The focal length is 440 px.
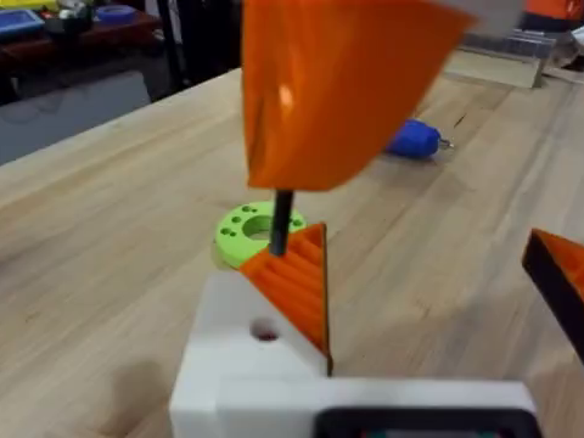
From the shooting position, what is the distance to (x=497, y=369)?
1.048 feet

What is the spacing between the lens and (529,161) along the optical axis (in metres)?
0.555

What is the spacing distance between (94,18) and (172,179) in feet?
3.904

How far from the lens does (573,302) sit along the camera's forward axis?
0.144 m

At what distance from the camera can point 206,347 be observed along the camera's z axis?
0.142 meters

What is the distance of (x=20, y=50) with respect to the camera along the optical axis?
126.7cm

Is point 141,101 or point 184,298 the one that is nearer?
point 184,298

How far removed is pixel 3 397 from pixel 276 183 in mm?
328

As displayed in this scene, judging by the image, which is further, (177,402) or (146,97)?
(146,97)

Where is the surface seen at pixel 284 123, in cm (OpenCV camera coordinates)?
(-0.1, -1.7, 7.9)

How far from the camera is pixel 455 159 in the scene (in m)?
0.561

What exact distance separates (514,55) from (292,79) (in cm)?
78.8

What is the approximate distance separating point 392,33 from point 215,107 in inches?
26.33

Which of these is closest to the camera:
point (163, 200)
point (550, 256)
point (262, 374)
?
point (262, 374)

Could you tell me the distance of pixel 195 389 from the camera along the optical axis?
0.138 metres

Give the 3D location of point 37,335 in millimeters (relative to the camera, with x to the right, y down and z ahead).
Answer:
(-199, 91, 362)

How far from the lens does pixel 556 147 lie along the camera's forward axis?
0.579 m

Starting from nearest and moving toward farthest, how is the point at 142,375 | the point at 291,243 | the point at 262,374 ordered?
1. the point at 262,374
2. the point at 291,243
3. the point at 142,375

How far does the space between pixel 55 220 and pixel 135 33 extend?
3.863ft

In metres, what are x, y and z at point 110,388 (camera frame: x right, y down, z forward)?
(-0.128, 0.120, 0.321)

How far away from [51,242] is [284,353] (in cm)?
39.1

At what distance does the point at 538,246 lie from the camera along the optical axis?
164 mm

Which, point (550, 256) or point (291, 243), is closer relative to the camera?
point (550, 256)
